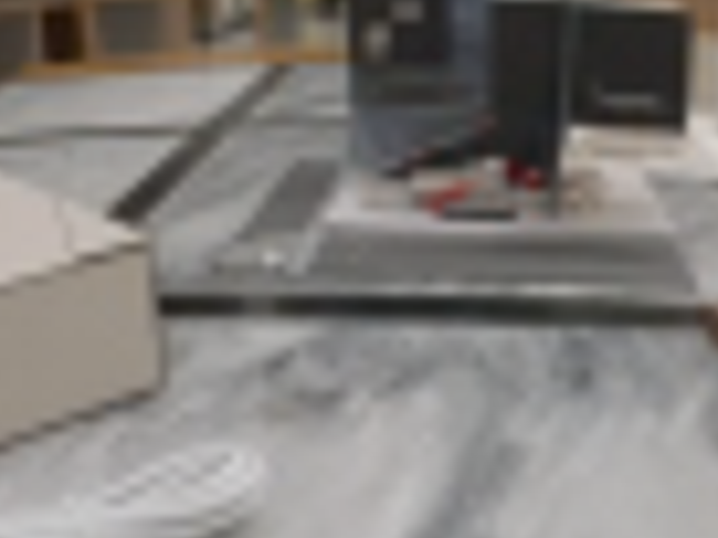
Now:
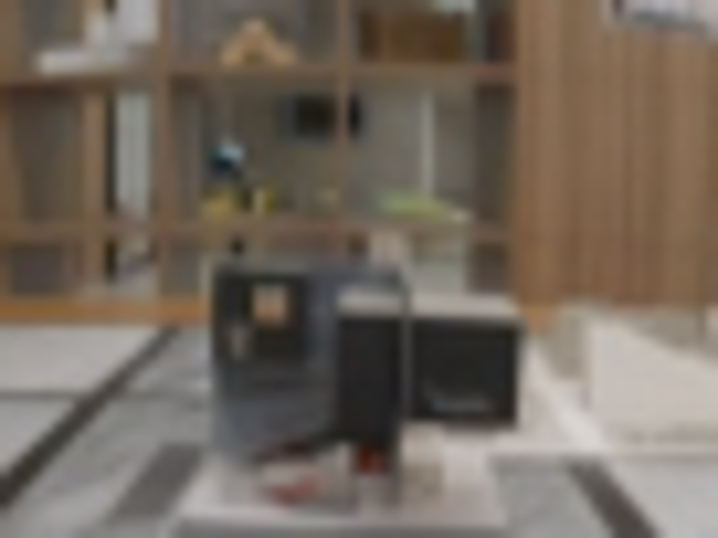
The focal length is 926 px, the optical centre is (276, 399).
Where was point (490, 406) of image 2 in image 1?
[659, 106]
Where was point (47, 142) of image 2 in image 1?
out of view
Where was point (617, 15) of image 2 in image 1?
out of view
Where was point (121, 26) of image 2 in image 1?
out of view
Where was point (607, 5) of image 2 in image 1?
out of view
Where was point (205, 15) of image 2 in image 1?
out of view
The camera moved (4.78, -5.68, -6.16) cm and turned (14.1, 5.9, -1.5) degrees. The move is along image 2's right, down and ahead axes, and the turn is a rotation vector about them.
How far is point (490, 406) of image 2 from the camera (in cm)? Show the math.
Match in image 1: (659, 106)
Lens distortion: too large to triangulate
Depth ≈ 75.8 cm
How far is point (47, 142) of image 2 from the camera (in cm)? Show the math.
Match in image 1: out of view, so can't triangulate
Depth ≈ 356.8 cm
